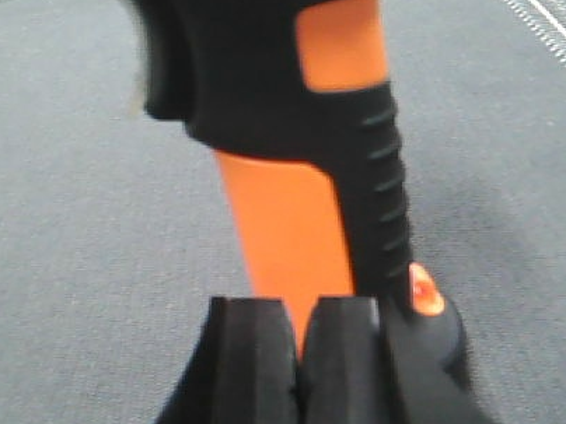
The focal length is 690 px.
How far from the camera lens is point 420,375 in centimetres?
8.8

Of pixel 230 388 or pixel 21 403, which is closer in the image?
pixel 230 388

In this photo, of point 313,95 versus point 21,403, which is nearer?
point 313,95

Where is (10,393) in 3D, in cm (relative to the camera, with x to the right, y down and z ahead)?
(-9.1, 6.1, 24.0)

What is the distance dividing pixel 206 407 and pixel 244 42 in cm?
6.6

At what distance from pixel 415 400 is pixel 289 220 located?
0.237ft

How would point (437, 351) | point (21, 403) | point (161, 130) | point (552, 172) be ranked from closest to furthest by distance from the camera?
point (437, 351)
point (21, 403)
point (552, 172)
point (161, 130)

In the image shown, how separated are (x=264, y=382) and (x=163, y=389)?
15.1 cm

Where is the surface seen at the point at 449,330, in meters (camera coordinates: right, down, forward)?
(0.050, 0.036, 0.213)

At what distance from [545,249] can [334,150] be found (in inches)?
5.71

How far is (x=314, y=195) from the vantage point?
0.146 meters

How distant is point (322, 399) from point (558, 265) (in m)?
0.183

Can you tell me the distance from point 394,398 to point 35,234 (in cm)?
26.4

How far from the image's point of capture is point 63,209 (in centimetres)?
33.2

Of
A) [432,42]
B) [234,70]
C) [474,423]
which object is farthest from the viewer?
[432,42]

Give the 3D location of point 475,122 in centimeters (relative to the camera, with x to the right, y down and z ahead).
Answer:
(9.5, -4.4, 33.7)

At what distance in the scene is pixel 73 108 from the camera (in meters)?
0.427

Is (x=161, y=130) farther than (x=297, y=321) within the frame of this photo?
Yes

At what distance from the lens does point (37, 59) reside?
0.511 meters

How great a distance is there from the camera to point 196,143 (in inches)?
14.30

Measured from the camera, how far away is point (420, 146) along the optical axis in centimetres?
32.7

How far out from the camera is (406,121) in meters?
0.349

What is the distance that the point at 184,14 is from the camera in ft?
0.395
